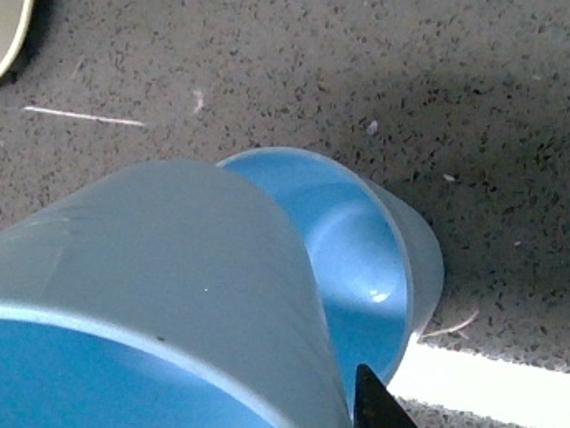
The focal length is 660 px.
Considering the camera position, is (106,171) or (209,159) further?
(106,171)

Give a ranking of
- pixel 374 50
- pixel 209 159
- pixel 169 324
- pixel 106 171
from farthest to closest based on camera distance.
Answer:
pixel 106 171 → pixel 209 159 → pixel 374 50 → pixel 169 324

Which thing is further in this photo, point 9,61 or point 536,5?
point 9,61

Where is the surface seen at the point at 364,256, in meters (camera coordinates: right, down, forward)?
(0.028, 0.015, 0.234)

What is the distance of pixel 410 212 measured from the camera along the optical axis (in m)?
0.232

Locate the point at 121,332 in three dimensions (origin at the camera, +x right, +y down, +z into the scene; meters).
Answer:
(-0.017, 0.012, 0.066)

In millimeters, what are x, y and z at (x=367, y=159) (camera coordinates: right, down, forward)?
(31, -20, 250)

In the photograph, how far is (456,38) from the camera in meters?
0.236

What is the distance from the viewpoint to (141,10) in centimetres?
29.8

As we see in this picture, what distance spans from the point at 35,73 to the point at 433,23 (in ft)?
0.648

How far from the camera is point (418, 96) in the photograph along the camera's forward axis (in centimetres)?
24.2

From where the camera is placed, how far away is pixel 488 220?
0.230 metres

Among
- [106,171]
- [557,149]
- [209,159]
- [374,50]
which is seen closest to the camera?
[557,149]

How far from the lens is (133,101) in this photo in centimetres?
30.0

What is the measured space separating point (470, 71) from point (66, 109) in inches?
7.47

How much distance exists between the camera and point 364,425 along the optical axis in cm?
8.3

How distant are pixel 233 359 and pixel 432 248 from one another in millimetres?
165

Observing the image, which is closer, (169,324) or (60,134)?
(169,324)

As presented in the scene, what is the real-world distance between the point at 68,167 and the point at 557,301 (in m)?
0.224

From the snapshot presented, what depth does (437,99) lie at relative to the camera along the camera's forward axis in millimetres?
239

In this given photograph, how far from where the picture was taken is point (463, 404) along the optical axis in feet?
0.766

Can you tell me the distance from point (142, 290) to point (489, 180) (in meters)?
0.179

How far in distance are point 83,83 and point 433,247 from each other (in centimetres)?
18.5
